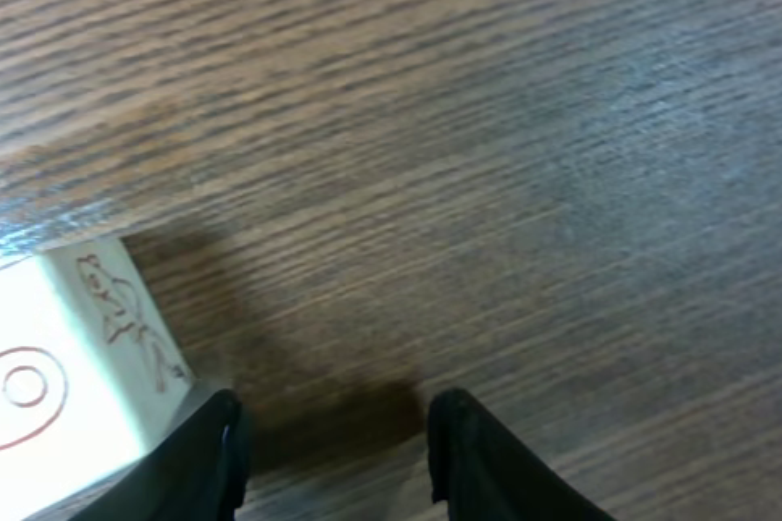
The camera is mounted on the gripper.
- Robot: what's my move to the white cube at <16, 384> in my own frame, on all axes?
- 4.1 centimeters to the left, 2.6 centimeters up, 2.0 centimeters back
